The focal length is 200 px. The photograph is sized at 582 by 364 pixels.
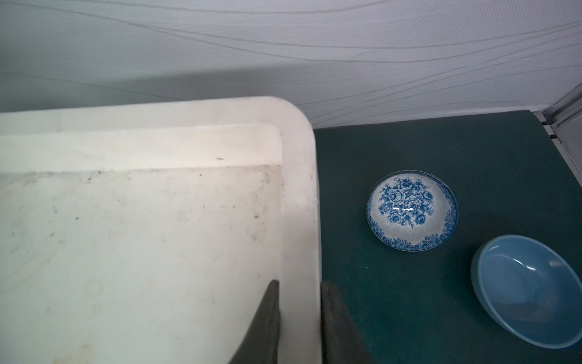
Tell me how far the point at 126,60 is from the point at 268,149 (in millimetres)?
379

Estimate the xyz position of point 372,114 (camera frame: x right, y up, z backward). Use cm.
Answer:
(15.6, 11.9, -40.3)

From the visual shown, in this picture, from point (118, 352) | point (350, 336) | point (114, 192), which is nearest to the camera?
point (350, 336)

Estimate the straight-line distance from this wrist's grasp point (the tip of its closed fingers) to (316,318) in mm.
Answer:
21

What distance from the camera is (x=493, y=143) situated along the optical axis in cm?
37.8

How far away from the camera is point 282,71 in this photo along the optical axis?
13.37 inches

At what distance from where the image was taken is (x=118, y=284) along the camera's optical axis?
0.12m

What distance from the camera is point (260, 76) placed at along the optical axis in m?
0.35

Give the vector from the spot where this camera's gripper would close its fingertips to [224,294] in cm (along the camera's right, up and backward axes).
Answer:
(-3.9, -0.8, -1.6)

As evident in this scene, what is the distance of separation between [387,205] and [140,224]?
0.32 metres

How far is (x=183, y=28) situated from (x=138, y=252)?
0.984 ft

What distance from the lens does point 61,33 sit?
0.30 m

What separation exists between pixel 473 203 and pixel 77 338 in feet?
1.56

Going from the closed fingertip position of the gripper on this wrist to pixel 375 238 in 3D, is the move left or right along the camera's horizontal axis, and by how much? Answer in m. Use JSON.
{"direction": "right", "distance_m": 0.134}

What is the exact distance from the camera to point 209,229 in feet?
0.40

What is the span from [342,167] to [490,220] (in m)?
0.24

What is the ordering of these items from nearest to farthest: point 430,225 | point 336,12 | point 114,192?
point 114,192, point 336,12, point 430,225

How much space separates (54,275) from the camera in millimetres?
121

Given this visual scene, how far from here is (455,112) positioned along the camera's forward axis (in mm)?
397

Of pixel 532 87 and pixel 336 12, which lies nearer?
pixel 336 12

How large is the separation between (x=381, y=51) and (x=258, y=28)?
0.18m

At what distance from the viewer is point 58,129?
10.5 cm

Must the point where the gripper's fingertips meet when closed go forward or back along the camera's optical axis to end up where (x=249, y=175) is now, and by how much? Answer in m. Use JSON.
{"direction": "forward", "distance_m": 0.033}

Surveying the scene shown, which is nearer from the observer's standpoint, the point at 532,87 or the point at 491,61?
the point at 491,61

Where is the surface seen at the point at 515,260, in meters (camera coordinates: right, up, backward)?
(0.316, -0.108, -0.290)

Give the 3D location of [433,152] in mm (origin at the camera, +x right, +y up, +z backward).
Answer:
(260, 47, -382)

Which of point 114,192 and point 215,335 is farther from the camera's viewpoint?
point 114,192
